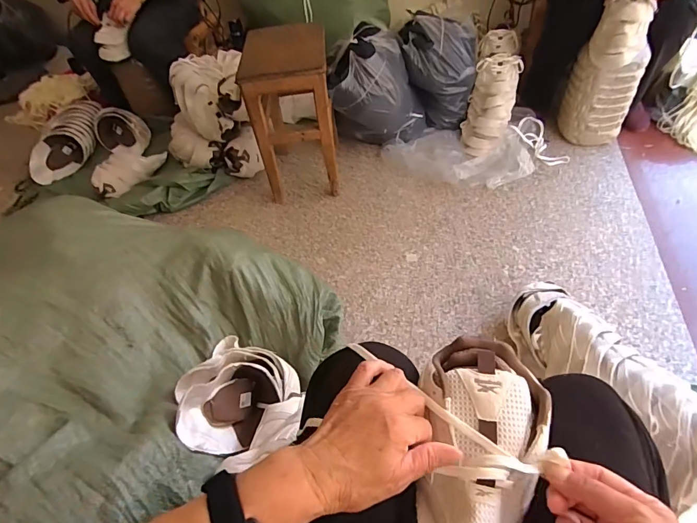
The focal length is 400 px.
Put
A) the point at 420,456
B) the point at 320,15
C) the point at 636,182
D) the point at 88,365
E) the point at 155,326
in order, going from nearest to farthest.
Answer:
the point at 420,456, the point at 88,365, the point at 155,326, the point at 636,182, the point at 320,15

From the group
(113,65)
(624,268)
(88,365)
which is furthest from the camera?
(113,65)

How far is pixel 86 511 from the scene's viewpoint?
48.8 cm

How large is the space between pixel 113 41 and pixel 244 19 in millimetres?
768

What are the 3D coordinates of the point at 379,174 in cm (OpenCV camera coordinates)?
(10.8, -29.7, 135.9)

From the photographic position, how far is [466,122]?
1.438m

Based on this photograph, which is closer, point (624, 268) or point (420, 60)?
point (624, 268)

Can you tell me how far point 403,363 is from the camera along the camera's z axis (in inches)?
17.51

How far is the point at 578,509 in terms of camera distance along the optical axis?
0.318 metres

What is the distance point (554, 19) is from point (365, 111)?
75.2cm

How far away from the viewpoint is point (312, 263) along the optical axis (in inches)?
43.88

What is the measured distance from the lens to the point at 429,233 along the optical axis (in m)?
1.158

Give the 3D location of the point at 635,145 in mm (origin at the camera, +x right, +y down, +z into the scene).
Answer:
(1000, -403, 1378)

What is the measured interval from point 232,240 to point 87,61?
1173 mm

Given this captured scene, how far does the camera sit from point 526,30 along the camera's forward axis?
156.8 cm

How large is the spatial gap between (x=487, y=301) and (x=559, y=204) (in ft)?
1.500

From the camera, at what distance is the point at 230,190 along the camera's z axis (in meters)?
1.338

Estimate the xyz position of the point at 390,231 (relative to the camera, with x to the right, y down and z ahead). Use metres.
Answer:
(0.126, -0.089, 1.172)

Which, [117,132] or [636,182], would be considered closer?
[636,182]

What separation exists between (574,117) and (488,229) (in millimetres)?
565

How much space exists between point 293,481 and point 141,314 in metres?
0.600

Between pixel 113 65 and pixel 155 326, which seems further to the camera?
pixel 113 65

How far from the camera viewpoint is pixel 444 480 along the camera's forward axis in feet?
1.150
